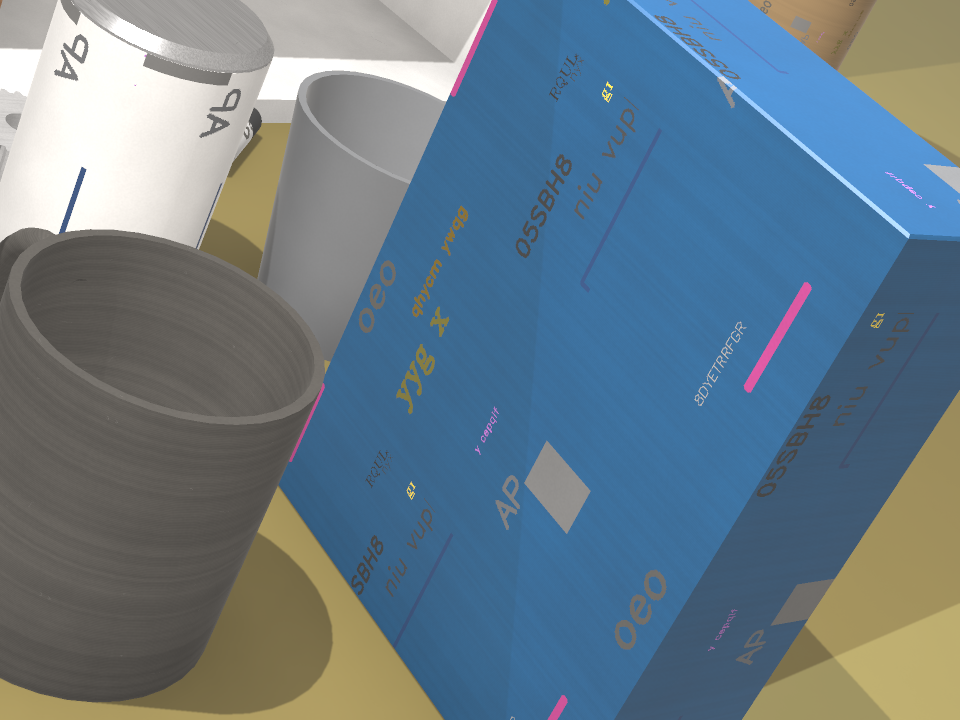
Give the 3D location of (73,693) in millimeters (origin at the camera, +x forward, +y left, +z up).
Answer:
(473, 108, -89)

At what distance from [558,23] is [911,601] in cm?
32.2

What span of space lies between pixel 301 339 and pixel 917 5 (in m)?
1.229

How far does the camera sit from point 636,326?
467 millimetres

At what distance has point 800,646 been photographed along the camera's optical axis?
643mm

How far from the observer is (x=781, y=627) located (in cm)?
49.6

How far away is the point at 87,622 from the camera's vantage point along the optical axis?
1.511 feet

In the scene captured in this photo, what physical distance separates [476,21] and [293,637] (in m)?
0.488

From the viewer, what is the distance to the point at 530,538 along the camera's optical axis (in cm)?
49.9

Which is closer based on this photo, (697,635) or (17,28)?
(697,635)

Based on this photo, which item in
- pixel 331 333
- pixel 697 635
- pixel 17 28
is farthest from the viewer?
pixel 17 28

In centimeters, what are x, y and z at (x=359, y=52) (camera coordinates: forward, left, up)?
(91.0, 6.2, 15.8)

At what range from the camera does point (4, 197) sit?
62.2 centimetres

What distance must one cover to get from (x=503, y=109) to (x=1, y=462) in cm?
17.0

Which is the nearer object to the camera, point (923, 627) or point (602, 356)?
point (602, 356)

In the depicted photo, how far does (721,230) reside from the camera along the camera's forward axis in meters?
0.444

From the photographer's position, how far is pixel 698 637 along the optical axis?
1.548ft

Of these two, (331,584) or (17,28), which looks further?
(17,28)

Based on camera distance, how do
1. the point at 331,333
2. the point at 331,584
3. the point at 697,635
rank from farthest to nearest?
the point at 331,333
the point at 331,584
the point at 697,635

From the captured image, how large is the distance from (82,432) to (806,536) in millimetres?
189

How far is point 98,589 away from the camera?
455 millimetres

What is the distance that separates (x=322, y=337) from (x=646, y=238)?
0.228 m

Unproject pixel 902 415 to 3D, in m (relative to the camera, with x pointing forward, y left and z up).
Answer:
(0.455, -0.108, -0.014)
